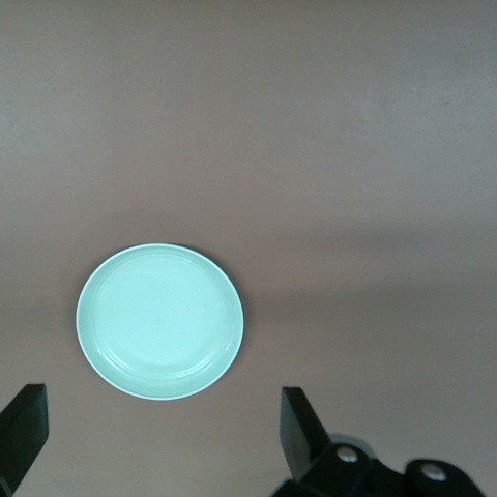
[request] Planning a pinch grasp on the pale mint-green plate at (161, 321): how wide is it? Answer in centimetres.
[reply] 19.8 centimetres
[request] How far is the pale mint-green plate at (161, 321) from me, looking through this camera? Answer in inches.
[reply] 19.5 inches
